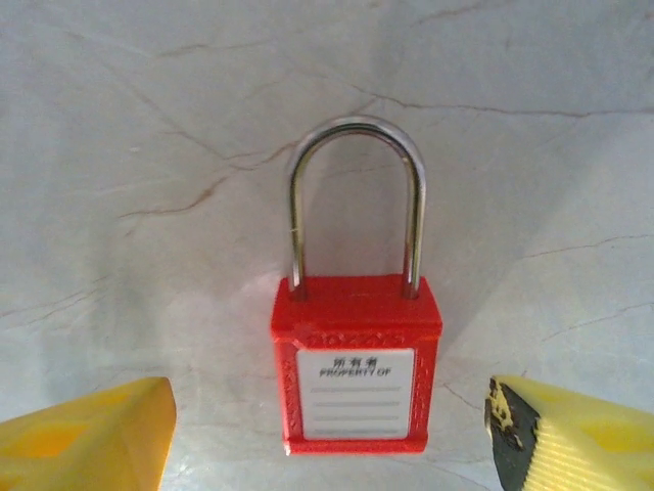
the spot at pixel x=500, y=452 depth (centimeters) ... 8.7
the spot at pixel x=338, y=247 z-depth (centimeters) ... 10.2
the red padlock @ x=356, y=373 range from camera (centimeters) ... 9.5
